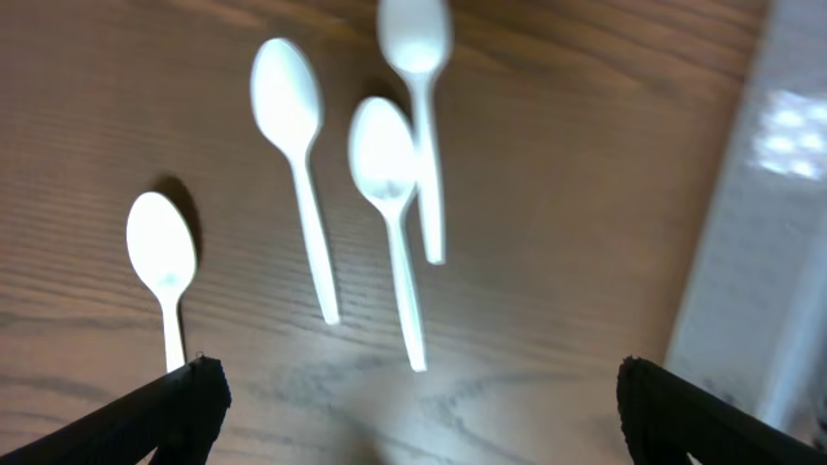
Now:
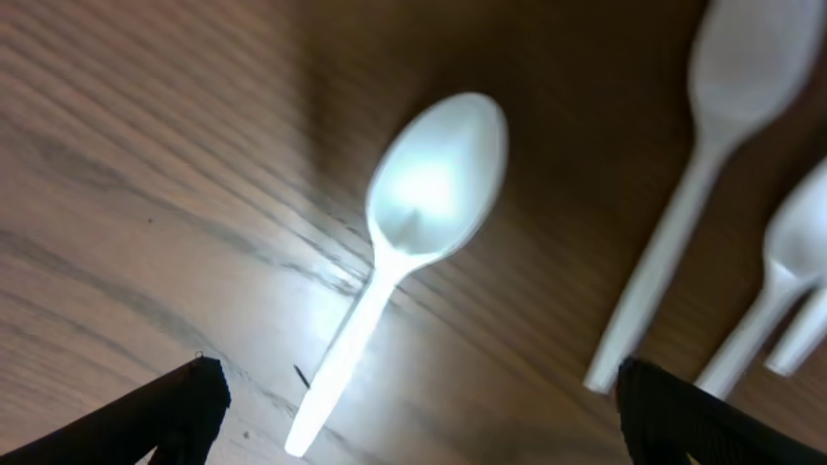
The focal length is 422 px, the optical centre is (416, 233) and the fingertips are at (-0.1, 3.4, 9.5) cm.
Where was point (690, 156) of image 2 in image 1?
[292, 170]
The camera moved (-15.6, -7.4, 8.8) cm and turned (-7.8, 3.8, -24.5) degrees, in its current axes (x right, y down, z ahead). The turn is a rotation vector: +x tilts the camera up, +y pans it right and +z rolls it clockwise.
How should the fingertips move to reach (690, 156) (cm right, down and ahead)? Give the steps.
In image 1: (292, 170)
Lens distortion: small
Without the rotation = (292, 170) rotated by (7.8, -3.8, 24.5) degrees = (309, 54)
Parallax in x = 309 - 690 = -381 px
Pixels from centre = 309 - 416 = -107 px
Depth = (focal length × move right - pixels from centre × move ahead) / parallax = (422 × (-15.6) - (-107) × 8.8) / (-381) = (-6583.2 - (-941.6)) / (-381) = -5641.6 / (-381) = 14.8 cm
Right of the camera = (x - centre x) × depth / focal length = (690 - 416) × 14.8 / 422 = 9.6 cm
Down from the camera = (y - centre y) × depth / focal length = (156 - 233) × 14.8 / 422 = -2.7 cm
Offset = (right, down, depth) - fingertips = (9.6, -2.7, 14.8) - (-0.1, 3.4, 9.5) = (9.7, -6.1, 5.3) cm
Is that point where the fingertips would close? no
